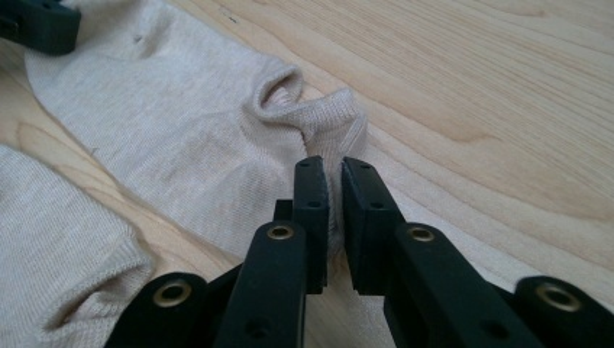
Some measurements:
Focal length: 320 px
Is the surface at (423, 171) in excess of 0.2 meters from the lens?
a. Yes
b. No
b
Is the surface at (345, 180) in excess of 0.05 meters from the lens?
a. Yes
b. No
a
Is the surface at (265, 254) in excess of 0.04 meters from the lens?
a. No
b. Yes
b
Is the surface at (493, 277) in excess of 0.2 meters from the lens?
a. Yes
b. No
b
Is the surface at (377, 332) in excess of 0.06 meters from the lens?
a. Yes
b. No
a
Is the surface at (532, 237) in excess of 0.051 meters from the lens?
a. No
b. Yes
b
